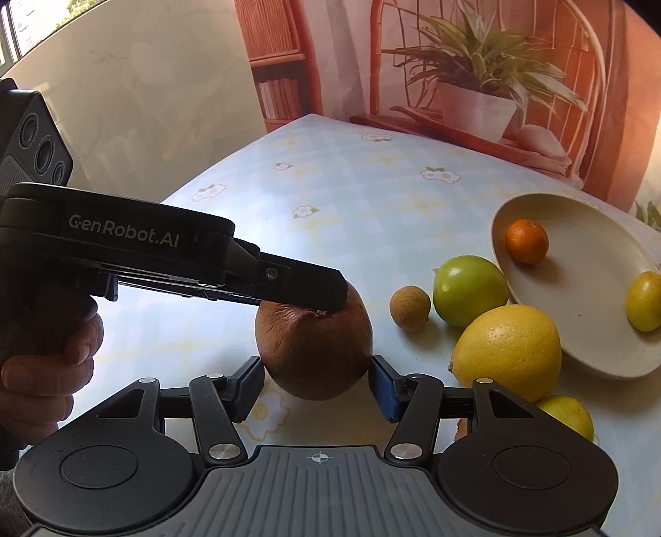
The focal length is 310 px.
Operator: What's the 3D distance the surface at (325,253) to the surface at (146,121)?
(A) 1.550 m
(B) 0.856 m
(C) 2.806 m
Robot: (B)
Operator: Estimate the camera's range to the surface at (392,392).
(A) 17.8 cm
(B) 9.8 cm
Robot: (B)
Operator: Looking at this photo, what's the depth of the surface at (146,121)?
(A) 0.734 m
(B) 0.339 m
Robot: (A)
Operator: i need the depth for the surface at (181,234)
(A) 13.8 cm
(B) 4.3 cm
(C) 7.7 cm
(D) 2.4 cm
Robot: (C)
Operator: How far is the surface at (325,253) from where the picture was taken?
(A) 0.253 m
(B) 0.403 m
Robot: (A)
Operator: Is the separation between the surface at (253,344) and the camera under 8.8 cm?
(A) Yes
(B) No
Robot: (B)
